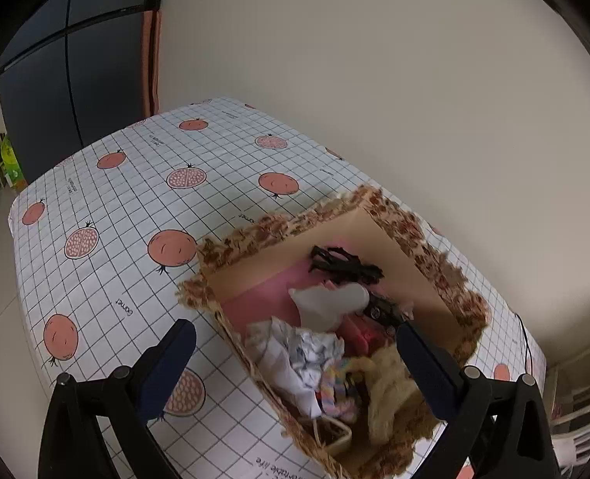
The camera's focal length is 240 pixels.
What's the distance from my viewpoint to the white bottle seen at (331, 301)? (in meters) -> Looks like 0.246 m.
What's the distance from my viewpoint to the cream fuzzy fabric seen at (389, 386)? (in meters) -> Looks like 0.149 m.
What's the distance from my viewpoint to the counter seen at (102, 204)? (in meters) -> Looks like 0.304 m.
What's the distance from my viewpoint to point (356, 267)? (in meters) -> Looks like 0.311 m.
What's the distance from my viewpoint to the open cardboard box seen at (432, 258)? (in meters) -> Looks like 0.250 m.
What's the distance from my viewpoint to the small black toy car seen at (381, 311)? (in meters) -> Looks like 0.230 m.
whether point (193, 106) is farther from the viewer than point (356, 285)
(yes/no) -> Yes
Give me the depth of point (162, 417). (in meters) -> 0.165 m, roughly.
